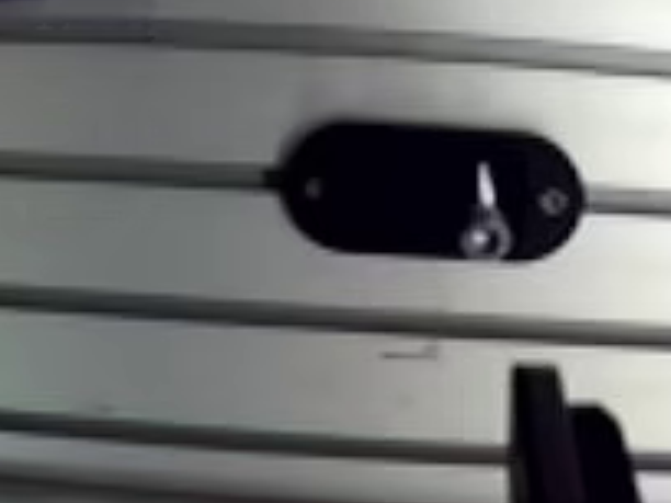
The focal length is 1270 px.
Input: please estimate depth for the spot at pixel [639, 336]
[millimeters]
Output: 460 millimeters
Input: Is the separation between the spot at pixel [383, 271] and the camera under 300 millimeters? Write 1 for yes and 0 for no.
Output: 0
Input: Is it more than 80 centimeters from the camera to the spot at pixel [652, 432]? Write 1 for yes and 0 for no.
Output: 0
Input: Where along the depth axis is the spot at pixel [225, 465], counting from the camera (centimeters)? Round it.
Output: 48 centimeters
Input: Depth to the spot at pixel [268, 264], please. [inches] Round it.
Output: 18 inches
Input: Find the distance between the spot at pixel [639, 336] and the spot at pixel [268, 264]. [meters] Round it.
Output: 0.14 meters
